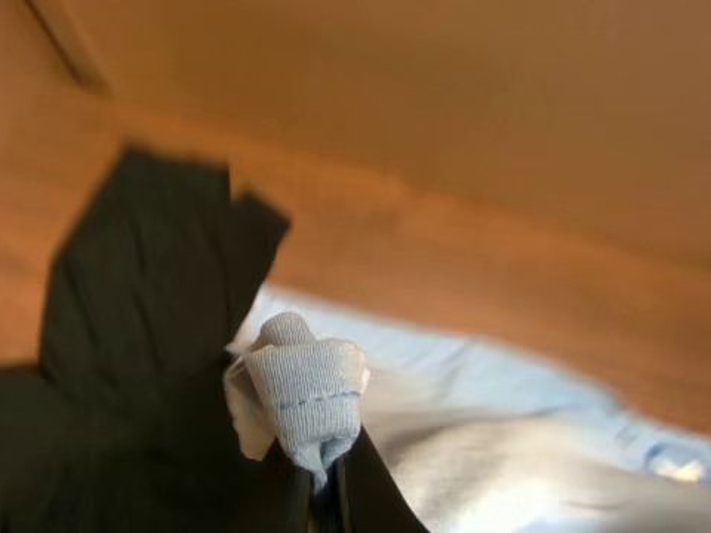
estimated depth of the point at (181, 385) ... 19.0 inches.
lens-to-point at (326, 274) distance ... 22.5 inches.
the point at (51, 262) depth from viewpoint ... 20.6 inches.
